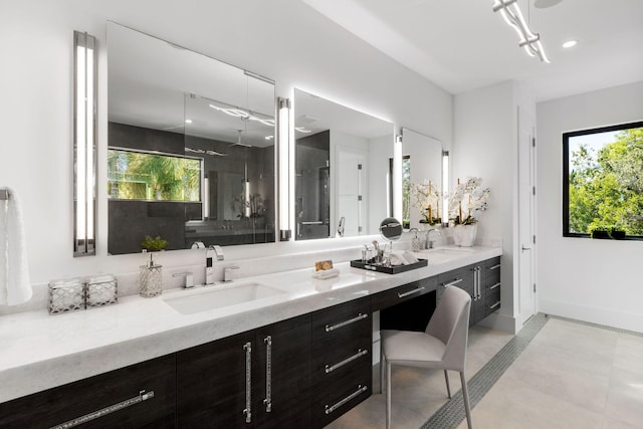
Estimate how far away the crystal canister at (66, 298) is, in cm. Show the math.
Edge pixels: (48, 296), (85, 296)
True size ≈ 14.7 cm
Size in the image = 85 − 48 = 37 px
Focal length ≈ 320 px
Distance = focal length × true size ÷ size in the image = 320 × 14.7 ÷ 37 = 127.1 cm
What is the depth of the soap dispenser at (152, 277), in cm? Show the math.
Edge pixels: (150, 252), (150, 297)
True size ≈ 21.3 cm
Size in the image = 297 − 252 = 45 px
Distance = focal length × true size ÷ size in the image = 320 × 21.3 ÷ 45 = 151.5 cm
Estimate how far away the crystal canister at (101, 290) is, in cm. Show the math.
Edge pixels: (101, 275), (101, 306)
True size ≈ 13.2 cm
Size in the image = 306 − 275 = 31 px
Distance = focal length × true size ÷ size in the image = 320 × 13.2 ÷ 31 = 136.3 cm
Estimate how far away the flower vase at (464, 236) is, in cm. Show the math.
Edge pixels: (452, 234), (476, 234)
True size ≈ 28.6 cm
Size in the image = 476 − 452 = 24 px
Distance = focal length × true size ÷ size in the image = 320 × 28.6 ÷ 24 = 381.3 cm
